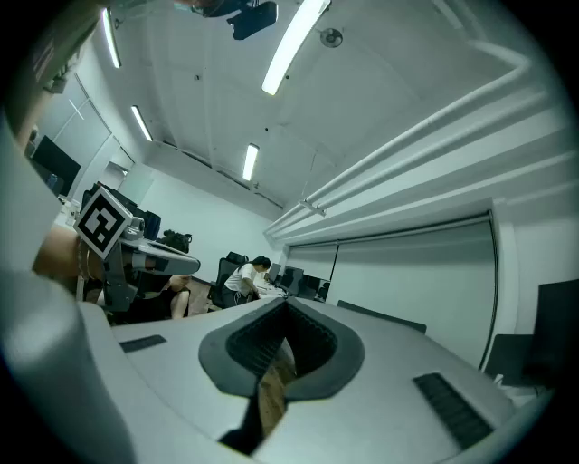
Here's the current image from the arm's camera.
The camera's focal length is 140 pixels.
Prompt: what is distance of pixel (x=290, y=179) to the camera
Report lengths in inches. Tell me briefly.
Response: Seen from the camera, pixel (x=290, y=179) lies at a depth of 131.1 in.

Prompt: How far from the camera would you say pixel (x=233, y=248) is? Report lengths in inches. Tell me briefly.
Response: From the viewpoint of this photo, pixel (x=233, y=248) is 146.9 in away.

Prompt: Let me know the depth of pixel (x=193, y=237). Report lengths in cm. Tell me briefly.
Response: The distance from the camera to pixel (x=193, y=237) is 331.4 cm.

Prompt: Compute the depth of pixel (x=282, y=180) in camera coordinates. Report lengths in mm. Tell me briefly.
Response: The distance between the lens and pixel (x=282, y=180) is 3502 mm.

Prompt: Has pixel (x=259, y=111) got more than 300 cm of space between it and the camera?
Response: no

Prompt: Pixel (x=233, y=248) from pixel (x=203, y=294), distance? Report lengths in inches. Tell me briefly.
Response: Going straight from pixel (x=233, y=248) to pixel (x=203, y=294) covers 58.4 in.

